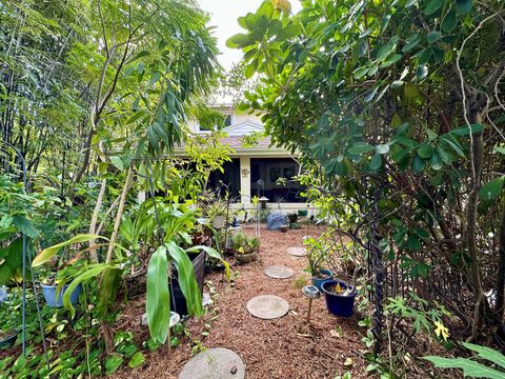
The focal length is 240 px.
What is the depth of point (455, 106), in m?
1.16
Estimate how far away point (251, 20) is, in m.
1.07
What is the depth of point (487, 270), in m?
1.20
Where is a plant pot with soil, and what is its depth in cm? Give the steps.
Position in the image: (339, 297)
Edges: (328, 280), (349, 316)
Span in pixels = √((349 − 328)² + (316 − 280)²) = 42 px
True span ≈ 35.2 cm
Distance = focal length × true span ÷ span in pixels = 240 × 35.2 ÷ 42 = 201.1 cm
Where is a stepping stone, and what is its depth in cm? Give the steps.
Position in the image: (267, 306)
Edges: (247, 306), (288, 307)
Span in pixels = √((288 − 247)² + (307 − 306)²) = 41 px
True span ≈ 39.1 cm
Distance = focal length × true span ÷ span in pixels = 240 × 39.1 ÷ 41 = 228.9 cm
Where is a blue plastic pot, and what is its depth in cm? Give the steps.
Position in the image: (59, 301)
Edges: (42, 294), (80, 293)
Span in pixels = √((80 − 42)² + (294 − 293)²) = 38 px
True span ≈ 28.8 cm
Distance = focal length × true span ÷ span in pixels = 240 × 28.8 ÷ 38 = 181.9 cm
